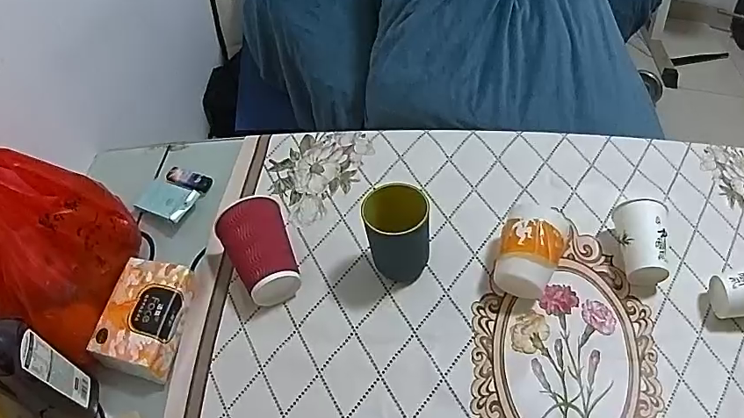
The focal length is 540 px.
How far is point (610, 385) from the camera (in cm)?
55.2
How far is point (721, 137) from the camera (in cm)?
174.3
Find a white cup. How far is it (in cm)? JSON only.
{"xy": [639, 219], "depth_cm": 59.3}
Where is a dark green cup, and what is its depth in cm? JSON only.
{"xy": [395, 207], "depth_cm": 58.9}
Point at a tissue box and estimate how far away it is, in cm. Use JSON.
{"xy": [141, 322], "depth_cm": 55.4}
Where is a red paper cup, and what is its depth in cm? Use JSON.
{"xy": [253, 235], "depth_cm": 59.0}
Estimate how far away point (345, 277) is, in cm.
63.8
